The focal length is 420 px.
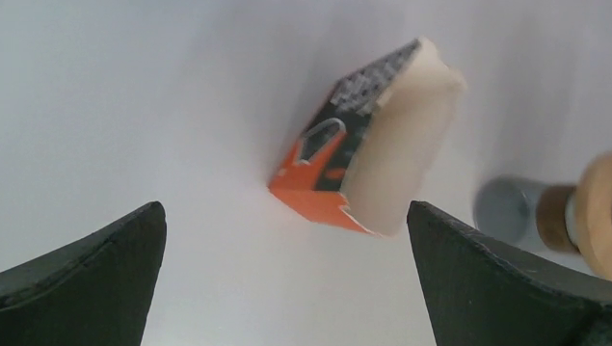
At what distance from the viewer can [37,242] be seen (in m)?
0.32

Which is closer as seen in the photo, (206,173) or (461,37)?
(206,173)

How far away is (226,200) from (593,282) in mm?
321

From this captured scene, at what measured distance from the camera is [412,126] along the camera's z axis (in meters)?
0.35

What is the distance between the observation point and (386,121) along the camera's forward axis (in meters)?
0.39

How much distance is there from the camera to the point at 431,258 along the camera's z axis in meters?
0.13

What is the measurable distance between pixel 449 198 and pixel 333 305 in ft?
0.58

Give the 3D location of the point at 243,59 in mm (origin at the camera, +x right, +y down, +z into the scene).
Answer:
(-60, -108, 387)

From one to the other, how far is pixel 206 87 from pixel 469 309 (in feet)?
1.05

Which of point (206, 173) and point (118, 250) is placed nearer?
point (118, 250)

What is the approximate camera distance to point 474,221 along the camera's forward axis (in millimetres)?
479

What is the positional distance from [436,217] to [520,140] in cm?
44.9

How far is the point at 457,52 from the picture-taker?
0.48 m

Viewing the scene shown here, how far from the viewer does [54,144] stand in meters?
0.33

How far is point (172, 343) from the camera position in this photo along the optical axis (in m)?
0.35

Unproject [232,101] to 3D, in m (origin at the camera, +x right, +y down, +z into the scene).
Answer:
(-0.068, -0.066, 0.381)

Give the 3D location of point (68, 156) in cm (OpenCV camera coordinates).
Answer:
(-19.3, -1.3, 32.8)

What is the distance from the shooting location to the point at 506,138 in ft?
1.65

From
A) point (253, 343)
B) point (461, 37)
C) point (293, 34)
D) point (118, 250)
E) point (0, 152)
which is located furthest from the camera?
point (461, 37)

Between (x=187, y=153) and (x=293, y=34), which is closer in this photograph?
(x=187, y=153)

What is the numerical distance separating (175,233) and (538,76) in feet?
1.56

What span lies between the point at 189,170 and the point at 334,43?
196 millimetres

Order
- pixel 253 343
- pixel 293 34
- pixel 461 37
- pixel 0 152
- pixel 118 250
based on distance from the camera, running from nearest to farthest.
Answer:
pixel 118 250
pixel 0 152
pixel 253 343
pixel 293 34
pixel 461 37
